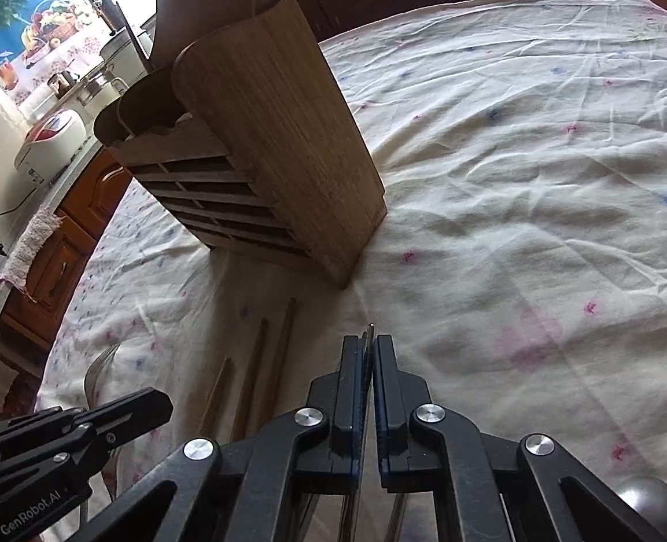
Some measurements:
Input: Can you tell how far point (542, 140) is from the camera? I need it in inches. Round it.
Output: The depth is 7 inches.
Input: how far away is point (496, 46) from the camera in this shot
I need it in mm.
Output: It's about 261 millimetres away.
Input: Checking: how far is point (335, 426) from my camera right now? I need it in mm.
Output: It's about 80 millimetres away.
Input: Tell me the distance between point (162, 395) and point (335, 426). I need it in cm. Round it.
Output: That's roughly 12 centimetres.
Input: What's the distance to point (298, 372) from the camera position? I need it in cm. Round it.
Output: Somewhere near 17 centimetres.
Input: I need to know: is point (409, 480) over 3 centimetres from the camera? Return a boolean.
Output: true
